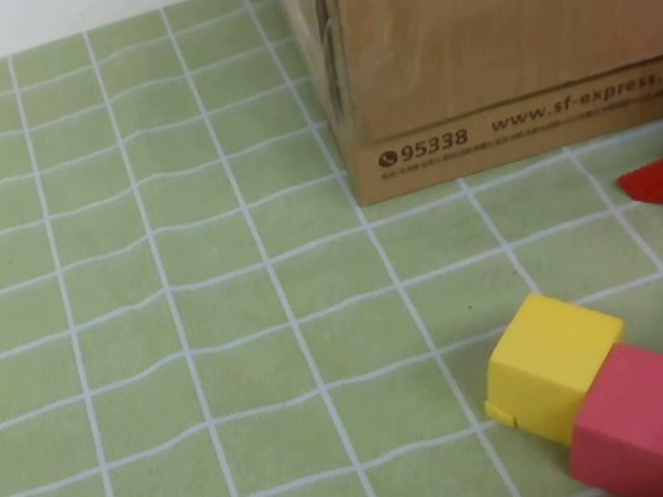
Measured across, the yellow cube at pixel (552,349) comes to 3.4 cm.
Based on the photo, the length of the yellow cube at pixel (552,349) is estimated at 4.9 cm.
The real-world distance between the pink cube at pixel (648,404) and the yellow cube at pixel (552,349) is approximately 3.7 cm.
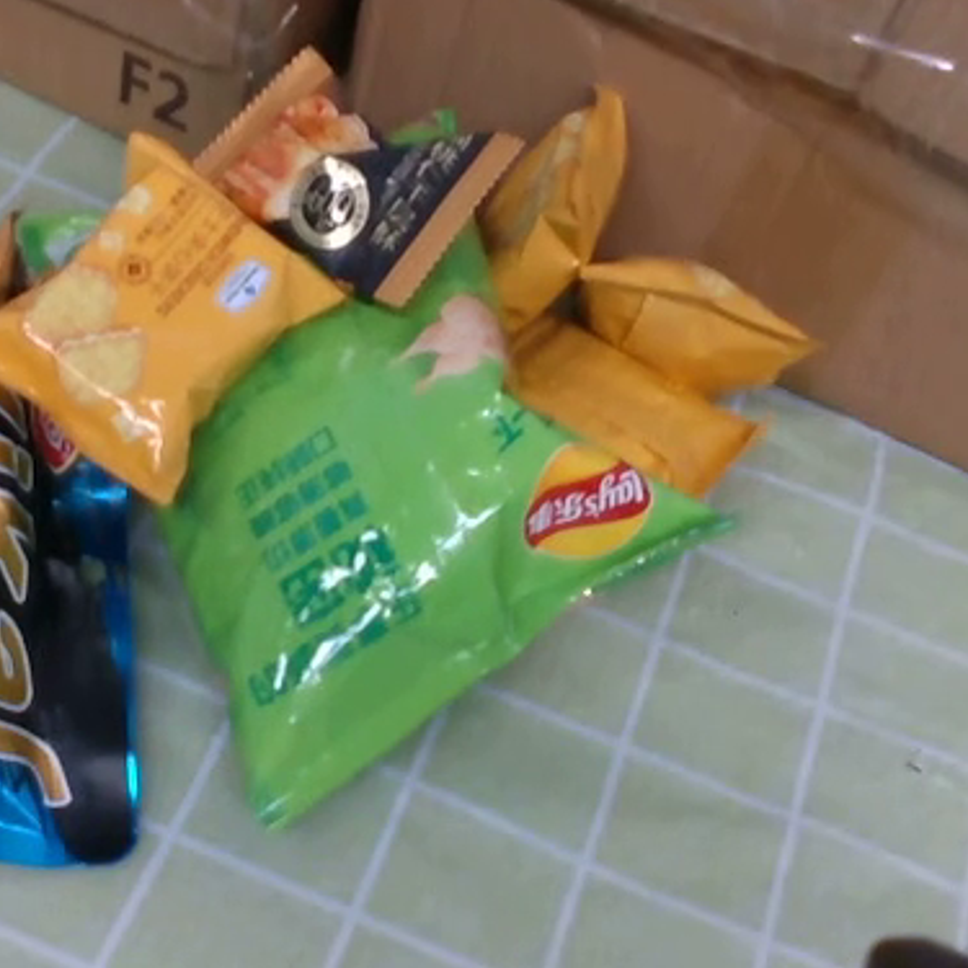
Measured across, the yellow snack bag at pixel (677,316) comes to 3.4 cm.
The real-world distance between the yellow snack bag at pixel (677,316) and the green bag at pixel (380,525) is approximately 13.1 cm.
